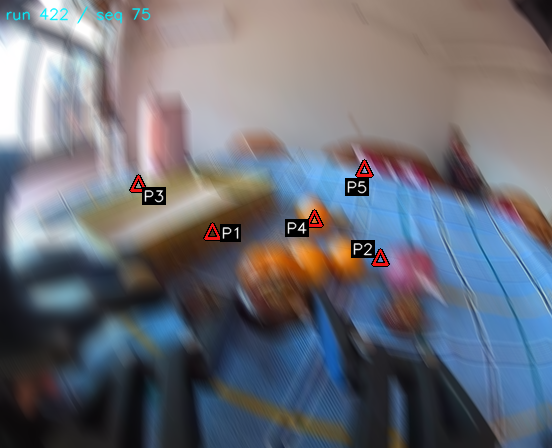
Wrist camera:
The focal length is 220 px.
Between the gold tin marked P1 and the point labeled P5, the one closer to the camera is the gold tin marked P1.
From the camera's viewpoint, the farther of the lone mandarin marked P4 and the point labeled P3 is the point labeled P3.
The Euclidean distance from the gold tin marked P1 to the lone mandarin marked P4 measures 0.124 m.
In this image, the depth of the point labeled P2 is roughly 0.246 m.
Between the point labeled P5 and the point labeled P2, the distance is 2.378 m.
